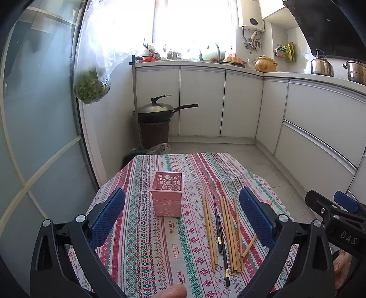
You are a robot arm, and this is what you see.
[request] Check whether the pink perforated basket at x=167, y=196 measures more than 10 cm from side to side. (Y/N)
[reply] N
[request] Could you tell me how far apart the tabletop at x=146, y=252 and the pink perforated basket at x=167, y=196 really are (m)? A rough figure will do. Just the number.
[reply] 0.14
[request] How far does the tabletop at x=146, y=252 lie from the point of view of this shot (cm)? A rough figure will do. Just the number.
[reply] 24
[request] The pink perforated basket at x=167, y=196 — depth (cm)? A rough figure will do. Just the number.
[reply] 30
